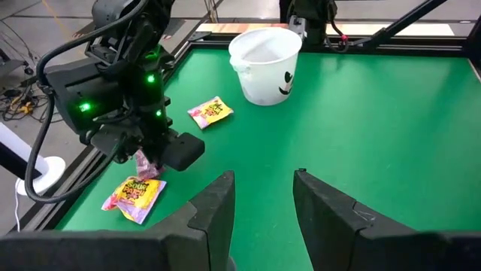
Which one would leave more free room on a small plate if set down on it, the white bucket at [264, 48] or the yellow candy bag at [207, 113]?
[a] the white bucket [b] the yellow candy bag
b
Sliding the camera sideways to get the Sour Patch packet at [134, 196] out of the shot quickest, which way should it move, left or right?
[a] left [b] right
b
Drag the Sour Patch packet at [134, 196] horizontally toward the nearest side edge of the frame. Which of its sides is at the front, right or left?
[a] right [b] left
b
